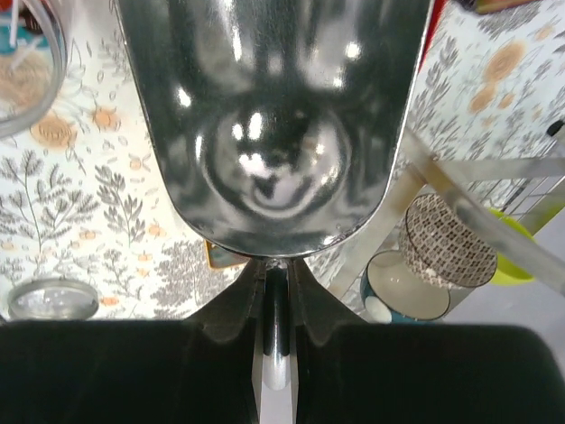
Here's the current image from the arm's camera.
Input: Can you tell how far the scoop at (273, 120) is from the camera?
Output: The distance from the camera to the scoop at (273, 120) is 7.6 cm.
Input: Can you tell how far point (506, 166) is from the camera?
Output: The distance from the camera to point (506, 166) is 37.8 cm.
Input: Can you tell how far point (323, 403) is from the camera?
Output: The distance from the camera to point (323, 403) is 4.3 cm.
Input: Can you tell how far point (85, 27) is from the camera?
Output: The distance from the camera to point (85, 27) is 21.8 cm.
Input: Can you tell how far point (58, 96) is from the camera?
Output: The distance from the camera to point (58, 96) is 24.3 cm.
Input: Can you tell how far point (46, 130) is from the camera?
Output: The distance from the camera to point (46, 130) is 25.7 cm.
